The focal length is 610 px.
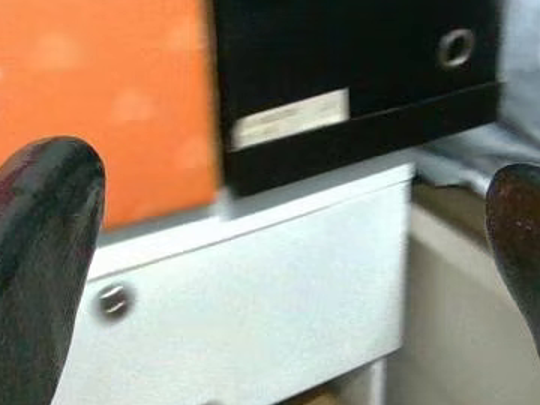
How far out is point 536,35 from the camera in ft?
1.416

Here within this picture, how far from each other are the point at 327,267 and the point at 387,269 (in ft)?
0.181

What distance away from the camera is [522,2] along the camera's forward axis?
17.35 inches

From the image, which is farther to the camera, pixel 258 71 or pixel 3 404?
pixel 258 71

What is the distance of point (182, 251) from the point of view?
369mm

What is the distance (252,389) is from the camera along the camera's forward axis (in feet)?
1.453

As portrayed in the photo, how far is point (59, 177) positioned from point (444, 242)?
14.90 inches

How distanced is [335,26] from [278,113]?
0.190 feet

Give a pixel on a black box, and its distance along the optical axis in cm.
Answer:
(353, 60), 34.7 cm

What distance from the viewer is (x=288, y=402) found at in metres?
0.510

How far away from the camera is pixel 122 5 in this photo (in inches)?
11.05

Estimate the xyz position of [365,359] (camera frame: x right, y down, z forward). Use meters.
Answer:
(0.074, 0.122, 0.490)

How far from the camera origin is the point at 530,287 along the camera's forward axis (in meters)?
0.091

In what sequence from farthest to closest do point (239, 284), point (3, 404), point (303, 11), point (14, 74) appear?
point (239, 284)
point (303, 11)
point (14, 74)
point (3, 404)

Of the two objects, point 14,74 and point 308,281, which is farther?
point 308,281

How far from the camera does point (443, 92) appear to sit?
38.9 cm

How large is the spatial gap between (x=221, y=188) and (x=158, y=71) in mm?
85

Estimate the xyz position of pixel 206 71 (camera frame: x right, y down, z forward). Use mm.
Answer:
(-34, -69, 315)
